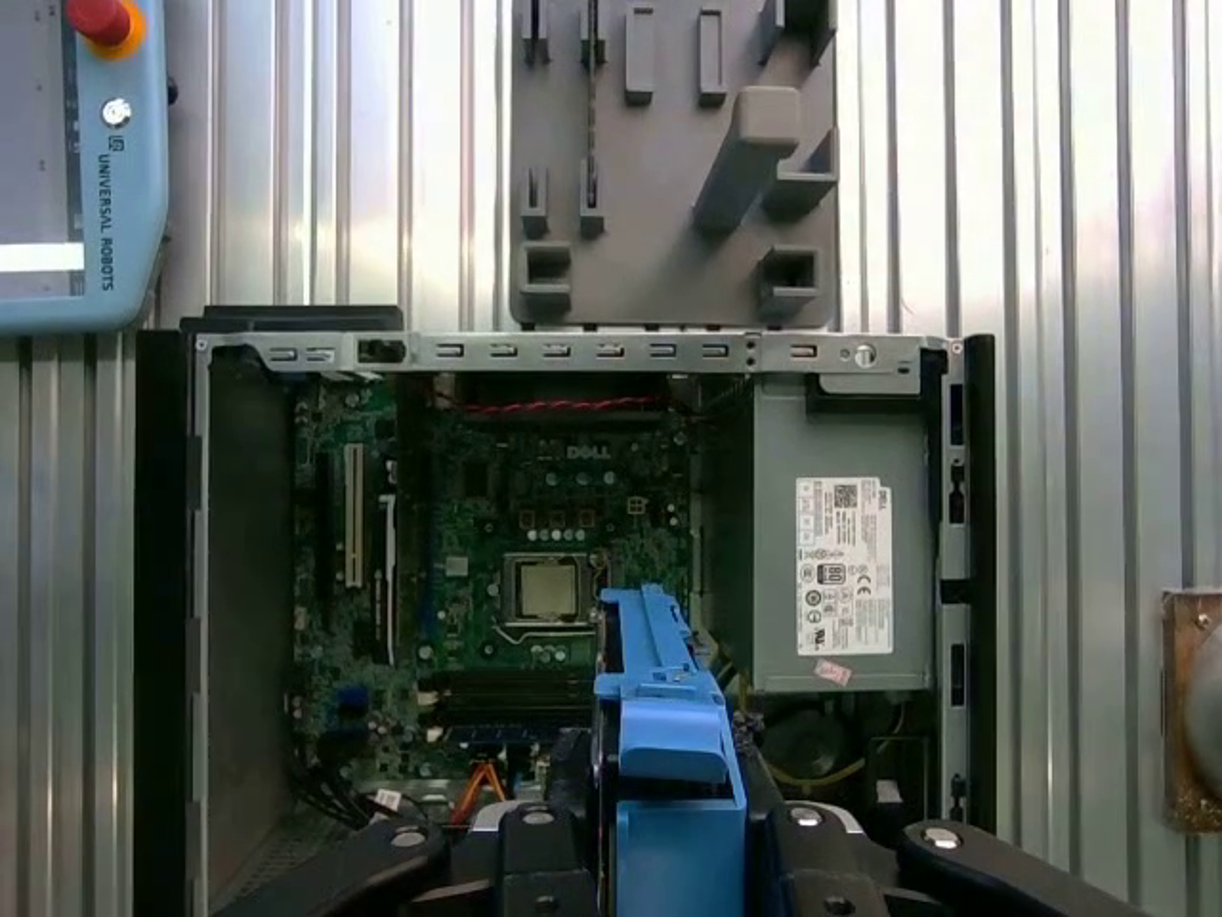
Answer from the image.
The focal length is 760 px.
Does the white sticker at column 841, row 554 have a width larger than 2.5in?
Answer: No
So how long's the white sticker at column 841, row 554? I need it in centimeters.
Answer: 7.8cm
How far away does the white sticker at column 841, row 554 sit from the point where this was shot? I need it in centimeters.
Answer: 33.0cm
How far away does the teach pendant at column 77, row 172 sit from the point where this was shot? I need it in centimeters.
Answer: 43.9cm
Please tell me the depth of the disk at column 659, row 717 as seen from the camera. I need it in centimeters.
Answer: 13.3cm
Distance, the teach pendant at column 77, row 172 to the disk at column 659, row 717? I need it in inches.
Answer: 19.5in
